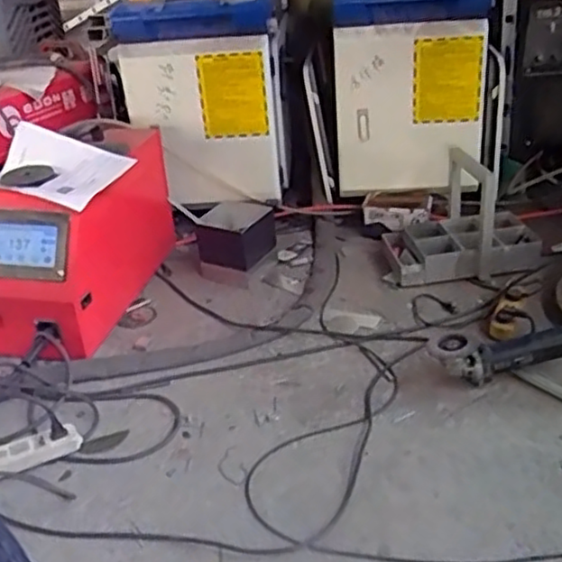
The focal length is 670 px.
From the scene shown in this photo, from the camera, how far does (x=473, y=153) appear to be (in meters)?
1.831

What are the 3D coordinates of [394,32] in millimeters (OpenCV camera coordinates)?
(290, -634, 1694)

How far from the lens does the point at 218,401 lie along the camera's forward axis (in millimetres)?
1368

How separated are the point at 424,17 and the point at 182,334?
3.273ft

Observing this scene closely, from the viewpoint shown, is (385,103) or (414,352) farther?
(385,103)

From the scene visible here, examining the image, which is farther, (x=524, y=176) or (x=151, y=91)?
(x=524, y=176)

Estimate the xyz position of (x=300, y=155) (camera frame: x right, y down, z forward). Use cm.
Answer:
(6.2, -39.1, 208.6)

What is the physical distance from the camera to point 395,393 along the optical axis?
1369 millimetres

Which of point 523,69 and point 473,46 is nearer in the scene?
point 473,46

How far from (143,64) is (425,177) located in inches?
32.71

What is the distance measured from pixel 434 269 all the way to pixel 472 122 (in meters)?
0.444

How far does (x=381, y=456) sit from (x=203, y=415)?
0.355 m

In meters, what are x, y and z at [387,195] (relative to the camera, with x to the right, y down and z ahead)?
(0.317, -0.255, 1.991)

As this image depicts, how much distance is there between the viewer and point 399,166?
1922mm

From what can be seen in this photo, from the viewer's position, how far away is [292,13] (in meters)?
2.298

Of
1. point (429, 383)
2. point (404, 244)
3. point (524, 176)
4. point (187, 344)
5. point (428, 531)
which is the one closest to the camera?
point (428, 531)

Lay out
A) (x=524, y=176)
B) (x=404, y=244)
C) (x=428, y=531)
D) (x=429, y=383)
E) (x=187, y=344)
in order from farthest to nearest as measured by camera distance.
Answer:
1. (x=524, y=176)
2. (x=404, y=244)
3. (x=187, y=344)
4. (x=429, y=383)
5. (x=428, y=531)

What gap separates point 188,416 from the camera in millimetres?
1336

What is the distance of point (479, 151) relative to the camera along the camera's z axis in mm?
1813

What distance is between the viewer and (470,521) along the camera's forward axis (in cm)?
106.1

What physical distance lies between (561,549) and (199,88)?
135.4cm

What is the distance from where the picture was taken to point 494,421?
1266 mm

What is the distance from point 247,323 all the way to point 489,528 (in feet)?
2.420
